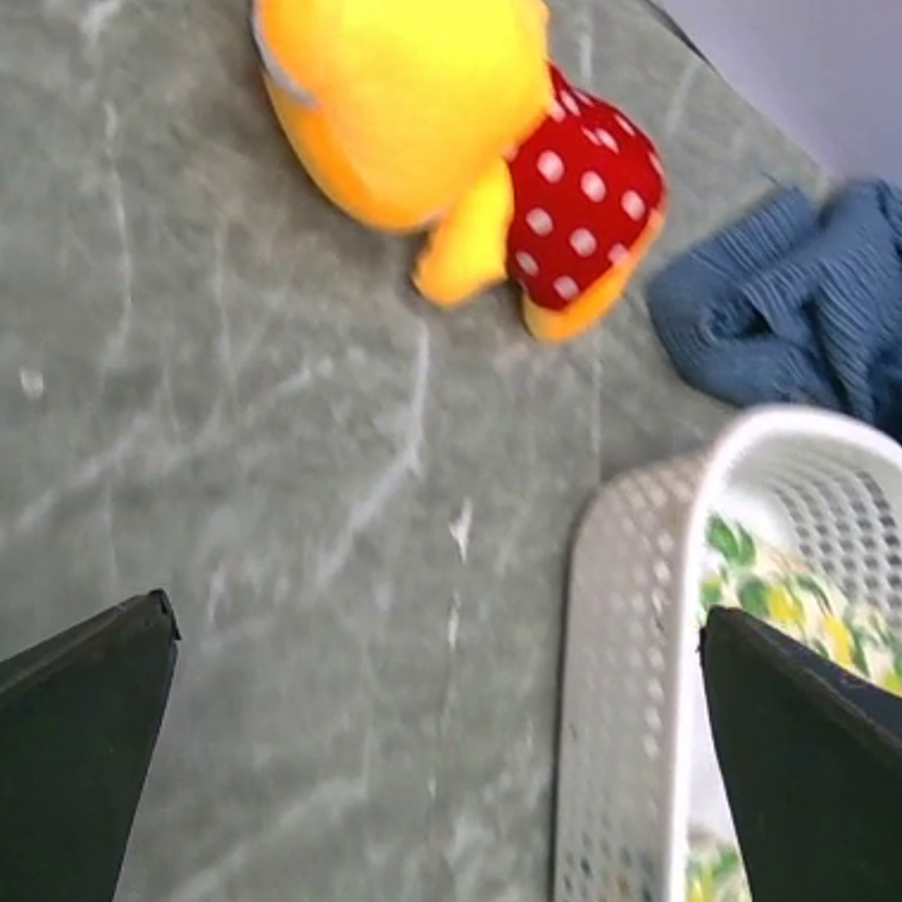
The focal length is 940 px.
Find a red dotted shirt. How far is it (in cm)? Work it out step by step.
Position in the image: (589, 186)
Edge pixels: (512, 276), (621, 114)
Size in pixels = sqrt((621 - 512)**2 + (276 - 114)**2) = 195 px
Physical size ~ 7.3 cm
Depth = focal length * physical size / size in pixels = 940 * 7.3 / 195 = 35.2 cm
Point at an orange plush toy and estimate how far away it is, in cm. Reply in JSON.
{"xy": [420, 96], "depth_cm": 28.5}
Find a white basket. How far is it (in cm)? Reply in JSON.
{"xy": [827, 489], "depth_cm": 50.4}
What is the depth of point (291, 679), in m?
0.34
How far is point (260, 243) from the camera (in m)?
0.33
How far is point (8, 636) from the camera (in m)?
0.27
